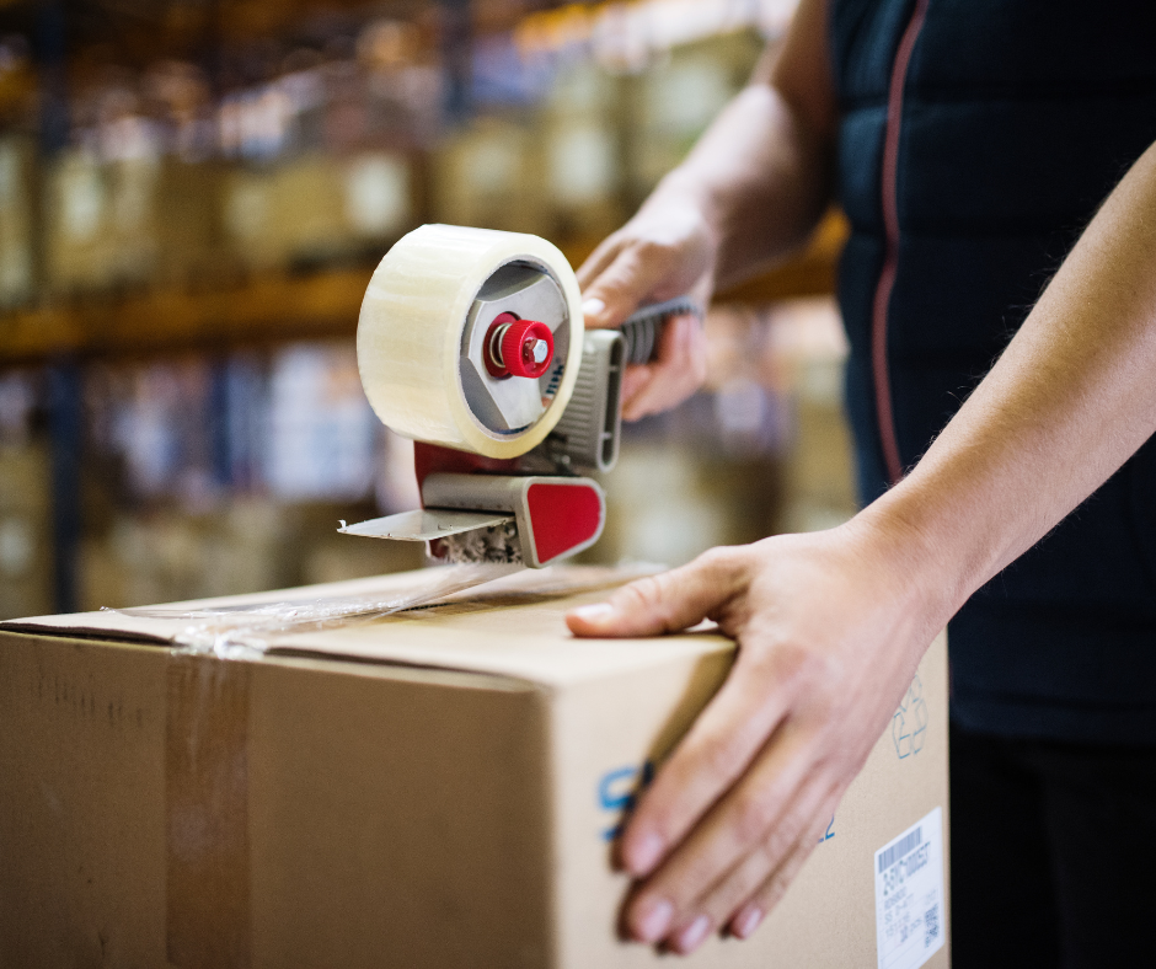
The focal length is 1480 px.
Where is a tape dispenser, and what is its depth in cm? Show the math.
Position in the image: (496, 392)
Opposite edges: (464, 228), (530, 565)
Size in pixels = √((530 − 464)² + (565 − 228)²) = 343 px
Real size ≈ 15.3 cm
Distance from the camera = focal length × real size ÷ size in pixels = 1480 × 15.3 ÷ 343 = 66.0 cm
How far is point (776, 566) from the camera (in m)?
0.544
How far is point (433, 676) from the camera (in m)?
0.516
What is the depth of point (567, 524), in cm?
68.3
